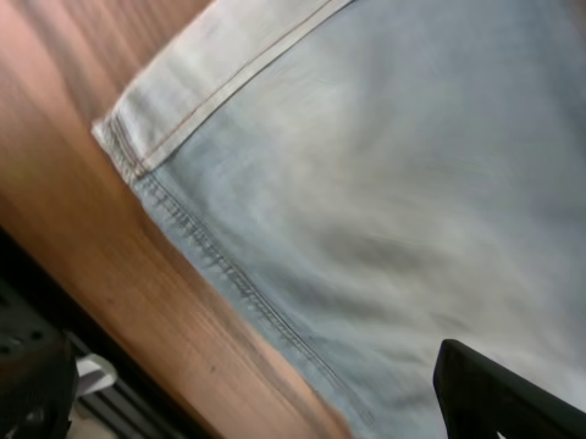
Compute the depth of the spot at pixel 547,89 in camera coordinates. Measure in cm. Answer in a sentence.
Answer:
The camera is 18.0 cm from the spot at pixel 547,89.
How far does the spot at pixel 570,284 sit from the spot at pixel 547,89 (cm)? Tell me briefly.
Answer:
11.0 cm or so.
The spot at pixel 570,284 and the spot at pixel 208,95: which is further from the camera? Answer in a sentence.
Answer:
The spot at pixel 570,284 is deeper.
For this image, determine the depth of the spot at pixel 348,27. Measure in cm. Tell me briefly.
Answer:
Around 17.1 cm.
